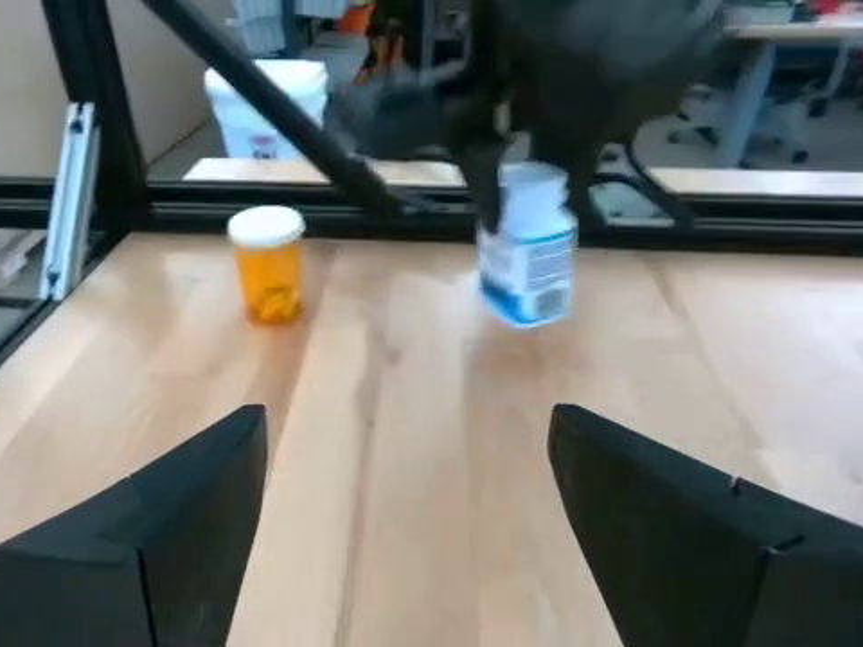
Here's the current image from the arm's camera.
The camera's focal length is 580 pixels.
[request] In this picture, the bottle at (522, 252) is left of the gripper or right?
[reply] Right for the bottle at (522, 252).
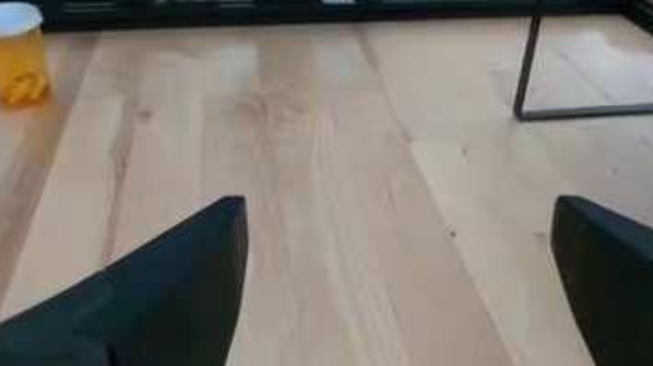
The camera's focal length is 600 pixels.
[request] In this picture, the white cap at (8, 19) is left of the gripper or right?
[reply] Left for the white cap at (8, 19).
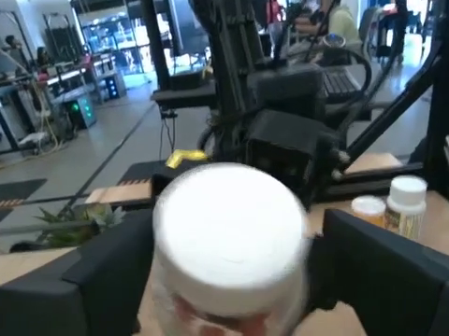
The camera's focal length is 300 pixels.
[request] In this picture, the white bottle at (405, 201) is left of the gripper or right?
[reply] Right for the white bottle at (405, 201).
